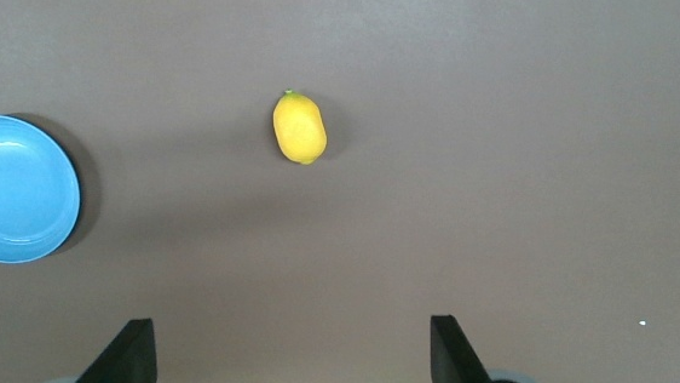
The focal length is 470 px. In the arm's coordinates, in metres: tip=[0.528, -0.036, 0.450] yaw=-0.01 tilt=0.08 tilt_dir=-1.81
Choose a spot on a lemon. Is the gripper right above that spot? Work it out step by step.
Lemon: at (298, 127)
Going straight down, the gripper lands at: (318, 138)
Offset right in the image: about -0.023 m
Offset up in the image: about 0.013 m
Image right, in the arm's axes = (cos(yaw), sin(yaw)) = (cos(-0.01), sin(-0.01)) = (1.000, -0.010)
Image up, in the arm's axes = (-sin(yaw), cos(yaw)) = (0.010, 1.000)
Move = offset right * image right + offset up * image up = -0.023 * (1.000, -0.010) + 0.013 * (0.010, 1.000) = (-0.023, 0.013) m
Goal = tip + move = (0.528, -0.036) + (-0.023, 0.013) = (0.505, -0.023) m
Distance to move = sqrt((-0.023)^2 + 0.013^2) = 0.026 m
Lined up (within 0.02 m)? 0.026 >= 0.02, so no
